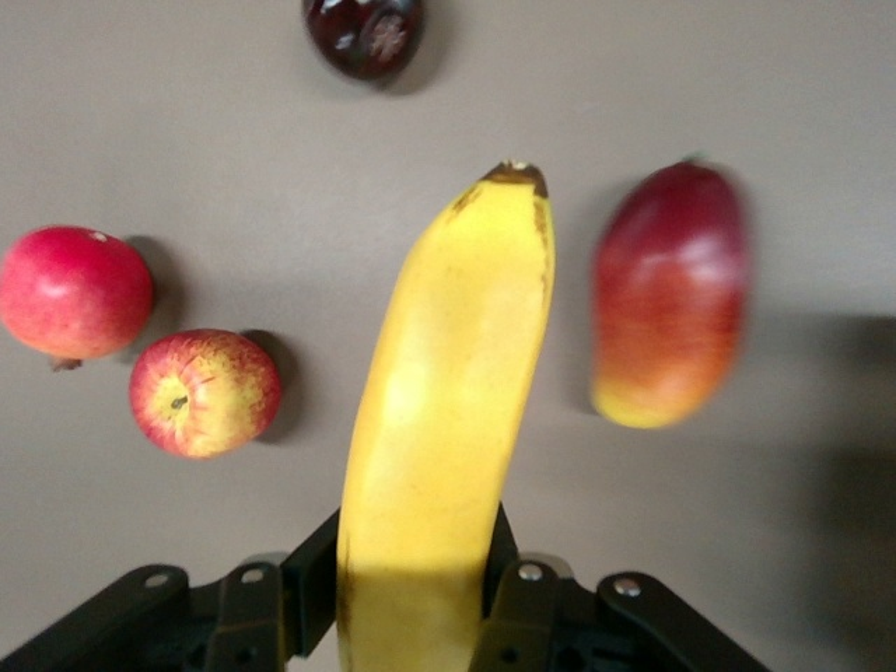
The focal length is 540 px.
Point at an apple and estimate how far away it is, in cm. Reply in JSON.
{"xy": [205, 394], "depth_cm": 28.2}
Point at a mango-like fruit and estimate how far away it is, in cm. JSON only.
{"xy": [672, 312], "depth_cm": 22.6}
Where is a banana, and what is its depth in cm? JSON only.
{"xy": [448, 420], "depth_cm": 11.5}
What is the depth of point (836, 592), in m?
0.28
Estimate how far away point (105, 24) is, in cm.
34.2
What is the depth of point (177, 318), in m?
0.36
